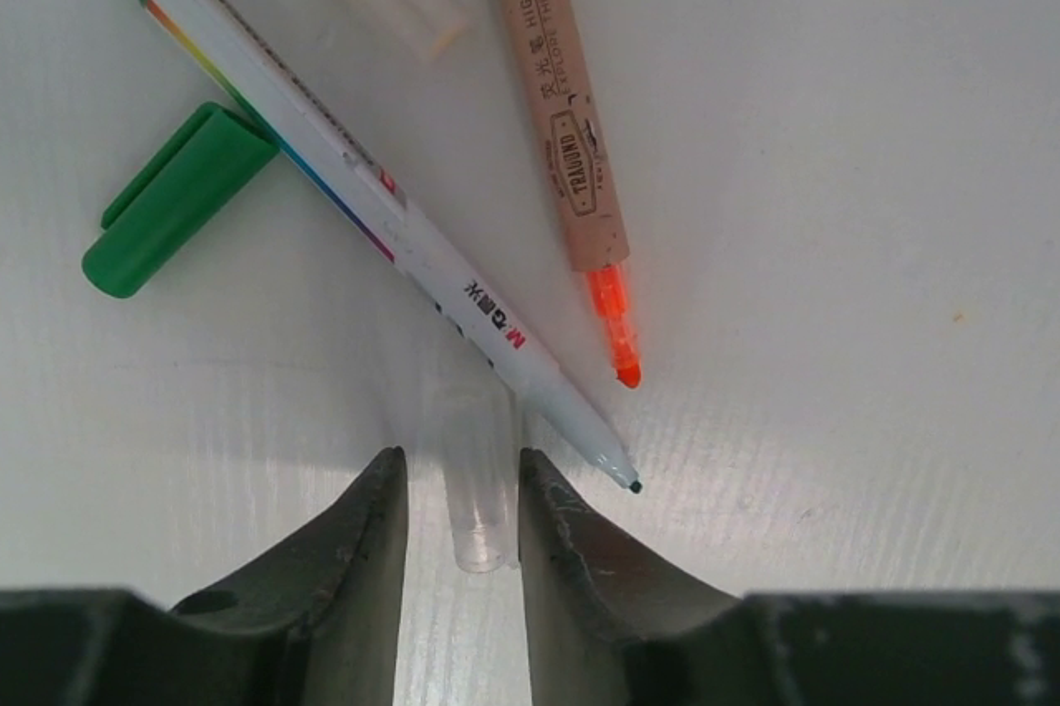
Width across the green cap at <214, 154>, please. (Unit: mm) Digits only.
14
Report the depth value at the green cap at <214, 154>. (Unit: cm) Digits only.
12.1
